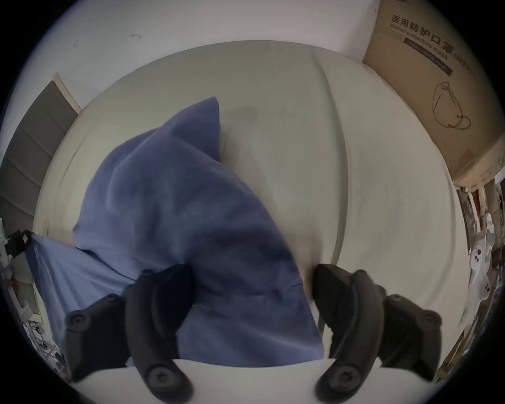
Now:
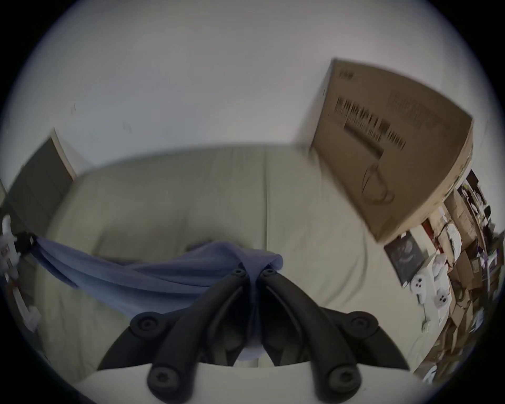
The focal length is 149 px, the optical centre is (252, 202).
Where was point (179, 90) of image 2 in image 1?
out of view
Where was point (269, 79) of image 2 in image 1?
out of view
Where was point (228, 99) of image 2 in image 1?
out of view
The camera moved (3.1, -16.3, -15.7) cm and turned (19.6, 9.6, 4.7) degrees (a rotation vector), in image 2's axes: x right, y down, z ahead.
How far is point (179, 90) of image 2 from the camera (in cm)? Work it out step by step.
Match in image 1: out of view, so can't triangulate
Depth by eye ≈ 42.9 cm
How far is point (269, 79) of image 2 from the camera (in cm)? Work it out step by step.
Match in image 1: out of view, so can't triangulate
Depth by eye ≈ 46.1 cm
